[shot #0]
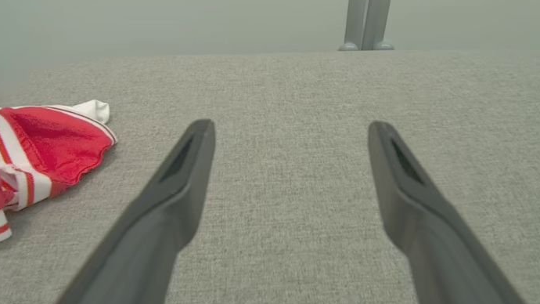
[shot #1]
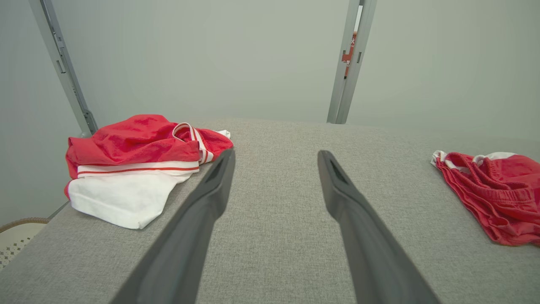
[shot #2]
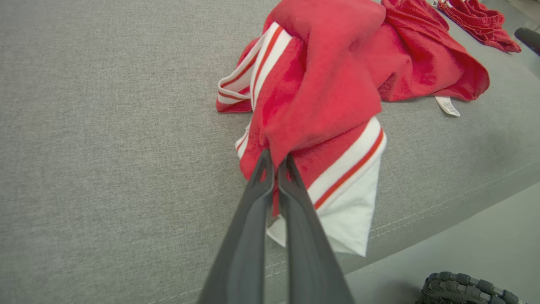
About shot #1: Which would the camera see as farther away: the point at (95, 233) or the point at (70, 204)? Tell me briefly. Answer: The point at (70, 204), it's more distant.
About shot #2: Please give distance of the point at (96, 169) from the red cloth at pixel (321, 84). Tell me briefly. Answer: Approximately 16 centimeters.
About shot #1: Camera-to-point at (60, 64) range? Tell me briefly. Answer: Close to 54 centimeters.
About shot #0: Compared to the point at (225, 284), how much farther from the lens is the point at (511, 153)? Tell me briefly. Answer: Looks like 6 centimeters.
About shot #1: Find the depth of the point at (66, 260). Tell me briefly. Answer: 19 centimeters or so.
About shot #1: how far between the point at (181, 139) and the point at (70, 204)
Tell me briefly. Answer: About 17 centimeters apart.
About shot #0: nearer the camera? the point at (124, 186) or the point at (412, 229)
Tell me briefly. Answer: The point at (412, 229) is the nearer one.
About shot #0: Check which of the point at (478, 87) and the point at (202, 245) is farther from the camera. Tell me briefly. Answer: The point at (478, 87) sits farther back.
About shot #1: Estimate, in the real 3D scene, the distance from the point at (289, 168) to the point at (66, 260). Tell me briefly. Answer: Just about 27 centimeters.
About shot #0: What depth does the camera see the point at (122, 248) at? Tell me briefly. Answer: I'd estimate 7 centimeters.
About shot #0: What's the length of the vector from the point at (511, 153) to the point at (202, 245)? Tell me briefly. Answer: About 21 centimeters, straight-line.
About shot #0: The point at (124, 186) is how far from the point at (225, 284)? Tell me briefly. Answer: Just about 9 centimeters.
